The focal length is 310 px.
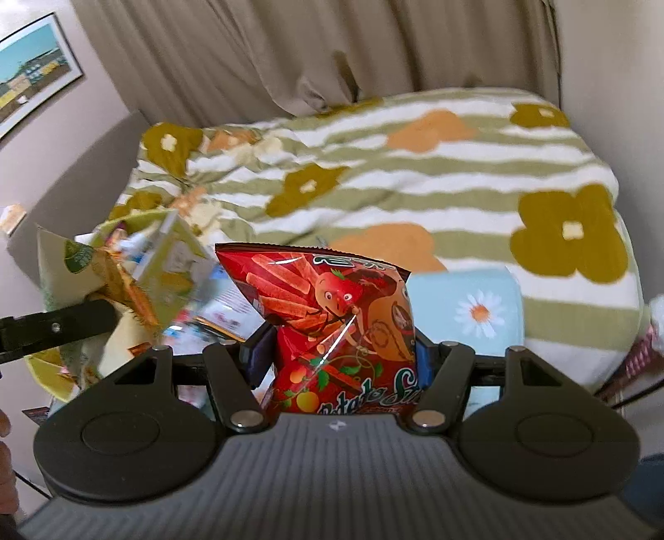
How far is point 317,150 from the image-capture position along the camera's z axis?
1.036 meters

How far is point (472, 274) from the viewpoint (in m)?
0.328

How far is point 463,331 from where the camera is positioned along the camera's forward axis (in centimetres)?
28.5

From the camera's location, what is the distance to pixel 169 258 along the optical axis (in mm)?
376

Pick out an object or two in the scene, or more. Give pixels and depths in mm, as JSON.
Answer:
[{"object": "striped flowered quilt", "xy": [457, 175], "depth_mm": 716}, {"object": "red bag", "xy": [336, 324], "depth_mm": 110}, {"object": "blue daisy cloth", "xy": [469, 308], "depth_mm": 299}]

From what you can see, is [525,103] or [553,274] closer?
[553,274]

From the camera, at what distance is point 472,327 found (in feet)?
0.932

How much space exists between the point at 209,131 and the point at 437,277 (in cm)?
125.1

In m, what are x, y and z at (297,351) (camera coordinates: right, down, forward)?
(-0.014, 0.034, 0.109)

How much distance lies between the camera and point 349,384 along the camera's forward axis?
10.4 centimetres

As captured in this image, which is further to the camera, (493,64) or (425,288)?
(493,64)

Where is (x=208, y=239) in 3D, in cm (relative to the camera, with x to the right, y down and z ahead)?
(-38.6, -5.5, 88.0)

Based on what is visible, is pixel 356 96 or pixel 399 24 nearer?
pixel 399 24

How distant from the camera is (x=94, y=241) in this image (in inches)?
18.05

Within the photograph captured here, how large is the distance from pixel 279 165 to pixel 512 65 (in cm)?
104.9

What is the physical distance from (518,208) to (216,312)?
2.002ft

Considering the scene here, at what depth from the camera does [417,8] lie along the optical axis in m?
0.904

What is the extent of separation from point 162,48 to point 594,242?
1870 millimetres
